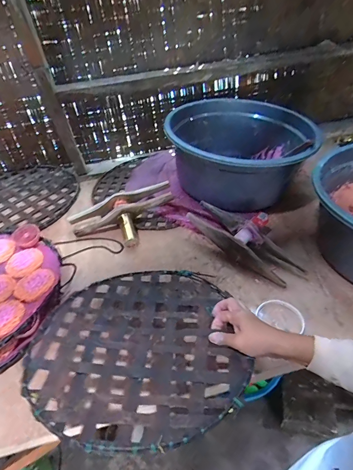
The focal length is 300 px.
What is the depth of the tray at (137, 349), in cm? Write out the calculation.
Opposite edges: (23, 361), (254, 361)
Actual span parallel to the image plane ~ 38.1 cm
Span in the image = 254 - 23 = 231 px
Distance from the camera = focal length * actual span / span in the image = 300 * 38.1 / 231 = 49.5 cm
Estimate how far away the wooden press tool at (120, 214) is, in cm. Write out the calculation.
Opposite edges: (73, 234), (169, 186)
Actual span parallel to the image plane ~ 27.2 cm
Span in the image = sqrt((169 - 73)**2 + (234 - 186)**2) = 107 px
Distance from the camera = focal length * actual span / span in the image = 300 * 27.2 / 107 = 76.3 cm
